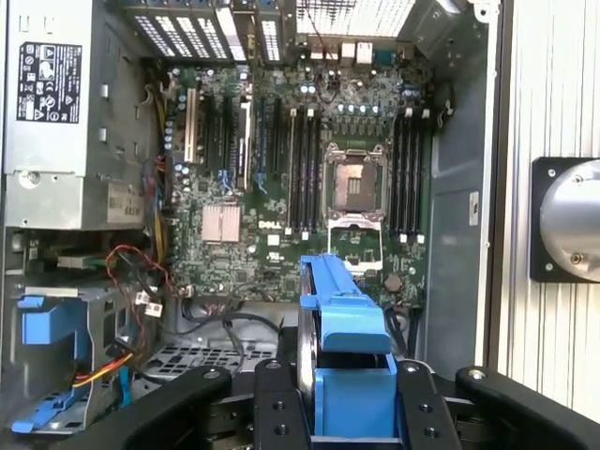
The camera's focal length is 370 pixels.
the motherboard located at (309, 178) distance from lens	17.3 in.
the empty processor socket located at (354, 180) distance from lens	17.4 in.
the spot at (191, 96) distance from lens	16.9 in.
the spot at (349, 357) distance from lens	3.8 in.
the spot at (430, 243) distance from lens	17.3 in.
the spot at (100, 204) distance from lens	12.8 in.
